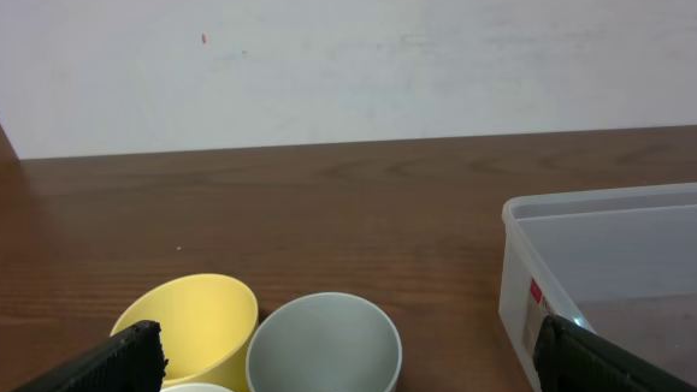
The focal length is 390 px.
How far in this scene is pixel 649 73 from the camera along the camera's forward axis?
548 millimetres

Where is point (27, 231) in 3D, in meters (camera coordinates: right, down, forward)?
(-0.373, 0.041, 0.442)

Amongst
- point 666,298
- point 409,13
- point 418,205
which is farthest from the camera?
point 409,13

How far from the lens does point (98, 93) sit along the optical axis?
0.555 m

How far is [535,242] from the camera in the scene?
0.283 metres

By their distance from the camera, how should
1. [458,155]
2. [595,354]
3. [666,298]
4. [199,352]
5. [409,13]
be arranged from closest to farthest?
[595,354] → [199,352] → [666,298] → [409,13] → [458,155]

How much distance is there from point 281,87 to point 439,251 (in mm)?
322

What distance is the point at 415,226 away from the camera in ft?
1.358

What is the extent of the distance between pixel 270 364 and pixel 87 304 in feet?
0.739

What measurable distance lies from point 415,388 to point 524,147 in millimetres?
420

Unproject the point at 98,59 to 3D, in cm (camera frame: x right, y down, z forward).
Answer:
(-34.5, -18.8, 53.0)

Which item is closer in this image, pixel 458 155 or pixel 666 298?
pixel 666 298

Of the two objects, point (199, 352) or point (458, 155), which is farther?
point (458, 155)

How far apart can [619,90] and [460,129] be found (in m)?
0.226

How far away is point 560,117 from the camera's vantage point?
579 millimetres

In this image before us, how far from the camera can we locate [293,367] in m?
0.232

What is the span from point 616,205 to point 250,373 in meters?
0.264

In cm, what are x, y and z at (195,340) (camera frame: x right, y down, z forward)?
(-10.3, 9.8, 25.9)

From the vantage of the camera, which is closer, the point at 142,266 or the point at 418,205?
the point at 142,266

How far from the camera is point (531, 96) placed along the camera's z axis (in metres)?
0.561

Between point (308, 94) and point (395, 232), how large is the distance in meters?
0.253

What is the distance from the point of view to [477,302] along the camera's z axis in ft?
1.056

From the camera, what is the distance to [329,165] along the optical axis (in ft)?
1.778
